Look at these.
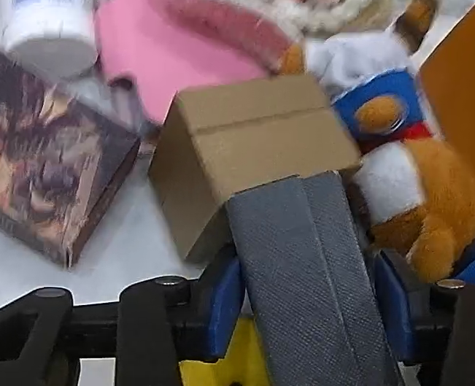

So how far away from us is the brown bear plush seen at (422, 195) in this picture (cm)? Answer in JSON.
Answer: {"answer_cm": 16.5}
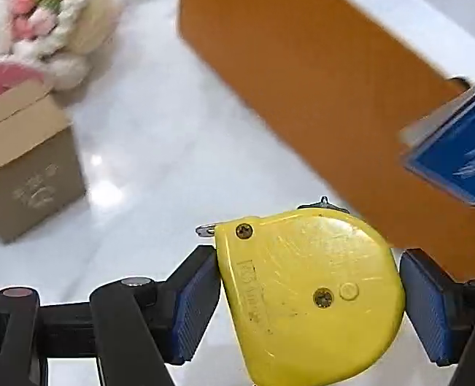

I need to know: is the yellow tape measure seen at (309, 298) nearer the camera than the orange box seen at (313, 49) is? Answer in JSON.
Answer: {"answer": true}
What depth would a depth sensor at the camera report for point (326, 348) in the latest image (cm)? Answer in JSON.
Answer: {"answer_cm": 11.6}
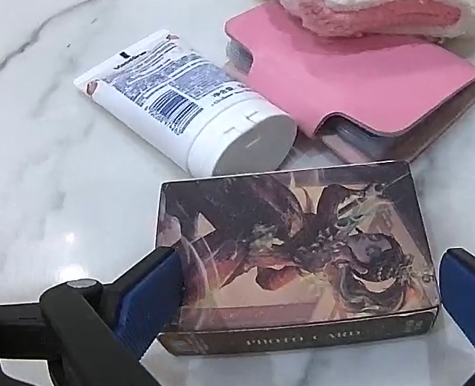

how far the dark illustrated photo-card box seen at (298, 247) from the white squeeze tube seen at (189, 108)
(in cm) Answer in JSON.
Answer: {"answer_cm": 7.1}
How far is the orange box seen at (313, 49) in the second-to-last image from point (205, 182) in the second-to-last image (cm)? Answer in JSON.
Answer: {"answer_cm": 9.3}
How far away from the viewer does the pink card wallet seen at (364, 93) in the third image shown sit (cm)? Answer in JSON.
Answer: {"answer_cm": 19.6}
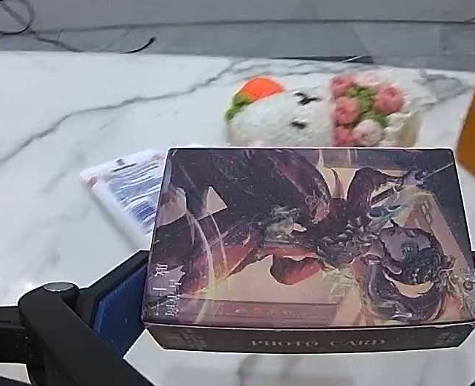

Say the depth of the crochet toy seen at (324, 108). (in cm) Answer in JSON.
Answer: {"answer_cm": 30.4}
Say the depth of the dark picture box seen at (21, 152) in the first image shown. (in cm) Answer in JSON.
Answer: {"answer_cm": 18.1}
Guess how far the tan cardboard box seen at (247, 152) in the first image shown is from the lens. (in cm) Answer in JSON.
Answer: {"answer_cm": 16.7}
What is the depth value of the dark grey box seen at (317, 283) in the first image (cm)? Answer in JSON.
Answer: {"answer_cm": 11.4}
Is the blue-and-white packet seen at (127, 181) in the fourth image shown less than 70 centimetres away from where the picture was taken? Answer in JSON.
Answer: {"answer": true}
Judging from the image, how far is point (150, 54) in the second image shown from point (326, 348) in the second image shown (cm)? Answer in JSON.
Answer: {"answer_cm": 27.6}
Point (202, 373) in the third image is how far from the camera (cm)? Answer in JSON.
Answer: {"answer_cm": 16.3}
